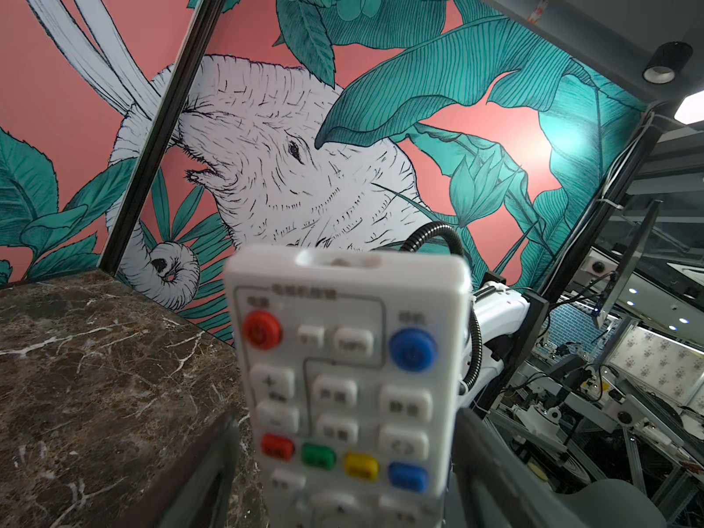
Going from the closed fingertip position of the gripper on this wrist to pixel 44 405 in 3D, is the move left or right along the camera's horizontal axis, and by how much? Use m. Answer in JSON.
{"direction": "left", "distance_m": 0.415}

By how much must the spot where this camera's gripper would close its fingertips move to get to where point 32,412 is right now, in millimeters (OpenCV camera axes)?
(-417, 136, 286)

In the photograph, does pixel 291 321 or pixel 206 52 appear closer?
pixel 291 321

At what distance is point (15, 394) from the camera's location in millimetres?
387

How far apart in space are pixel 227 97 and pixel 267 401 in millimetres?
827

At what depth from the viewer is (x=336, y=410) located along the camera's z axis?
2.60 inches

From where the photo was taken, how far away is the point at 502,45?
2.181 ft

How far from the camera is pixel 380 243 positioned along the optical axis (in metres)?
0.751

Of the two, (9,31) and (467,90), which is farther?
(467,90)

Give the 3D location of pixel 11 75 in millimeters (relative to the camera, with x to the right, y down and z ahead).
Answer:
(-521, -268, 426)

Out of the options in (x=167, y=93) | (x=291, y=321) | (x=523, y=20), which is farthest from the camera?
(x=167, y=93)

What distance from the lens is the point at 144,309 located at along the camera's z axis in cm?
67.0

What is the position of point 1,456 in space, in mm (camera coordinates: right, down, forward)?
(-398, 204, 329)

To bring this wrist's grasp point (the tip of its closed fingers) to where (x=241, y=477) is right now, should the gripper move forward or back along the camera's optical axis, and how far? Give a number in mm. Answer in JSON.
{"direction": "forward", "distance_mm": 363}

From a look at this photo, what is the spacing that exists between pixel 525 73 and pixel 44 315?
1.079 m

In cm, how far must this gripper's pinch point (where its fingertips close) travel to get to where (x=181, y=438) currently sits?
49.6

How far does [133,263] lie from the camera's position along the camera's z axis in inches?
31.03

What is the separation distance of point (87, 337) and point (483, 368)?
0.683 meters

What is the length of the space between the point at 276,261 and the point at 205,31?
0.878m

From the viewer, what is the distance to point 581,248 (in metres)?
0.722

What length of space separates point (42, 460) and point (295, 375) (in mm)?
493

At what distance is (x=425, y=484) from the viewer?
6.8 cm

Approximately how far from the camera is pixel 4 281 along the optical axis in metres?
0.556

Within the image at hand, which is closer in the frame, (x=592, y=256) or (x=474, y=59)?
(x=474, y=59)

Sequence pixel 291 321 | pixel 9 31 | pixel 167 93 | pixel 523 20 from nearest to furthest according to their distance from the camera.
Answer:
pixel 291 321, pixel 9 31, pixel 523 20, pixel 167 93

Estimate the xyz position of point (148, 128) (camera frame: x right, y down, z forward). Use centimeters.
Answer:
(-50.0, -31.2, 70.2)

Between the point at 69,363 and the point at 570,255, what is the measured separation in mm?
1025
